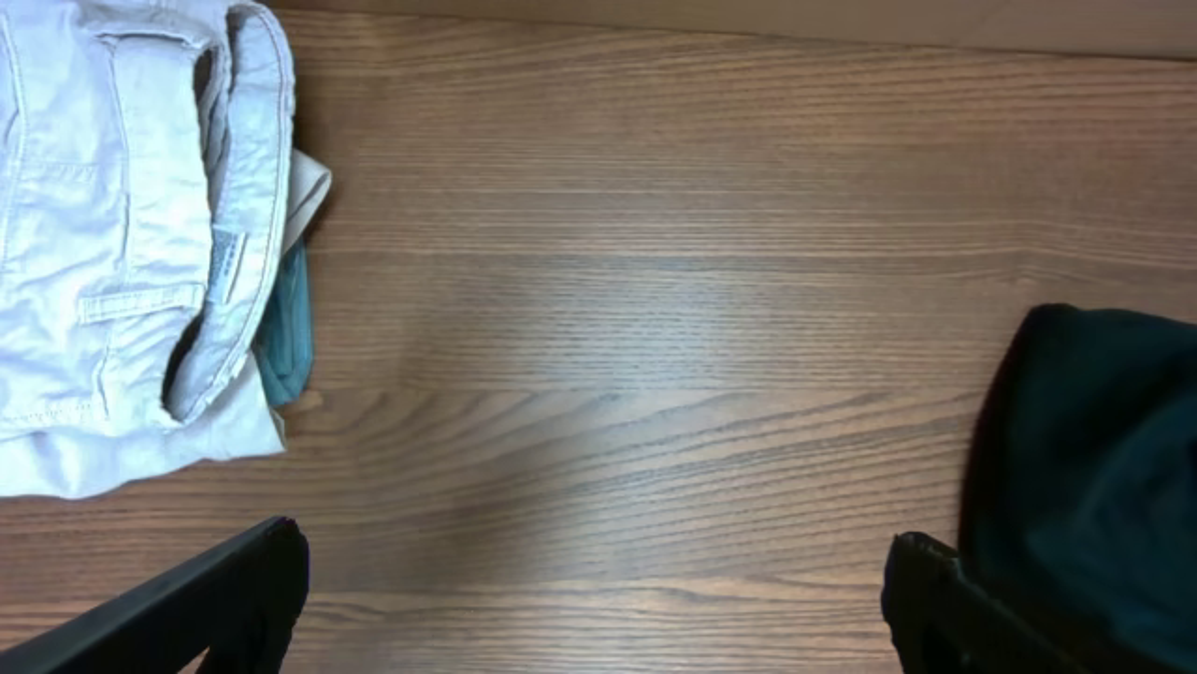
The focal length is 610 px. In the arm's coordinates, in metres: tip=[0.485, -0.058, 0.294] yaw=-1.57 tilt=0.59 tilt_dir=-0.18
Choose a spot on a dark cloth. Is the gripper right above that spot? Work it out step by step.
Dark cloth: pixel (1078, 515)
Where the gripper would land: (540, 445)
Offset right in the picture ~ 0.342 m
Offset up in the picture ~ -0.040 m
Picture right, in the arm's axes = (cos(yaw), sin(yaw)) = (cos(-1.57), sin(-1.57)) = (0.001, -1.000)
Picture up, in the arm's axes = (-sin(yaw), cos(yaw)) = (1.000, 0.001)
Move = offset right * picture right + offset up * picture up = 0.342 * (0.001, -1.000) + (-0.040) * (1.000, 0.001) = (-0.040, -0.342) m
Target = tip + move = (0.485, -0.058) + (-0.040, -0.342) = (0.445, -0.400) m
Distance to move = sqrt((-0.040)**2 + (-0.342)**2) = 0.344 m
Lined up (within 0.02 m)? 0.344 >= 0.02, so no
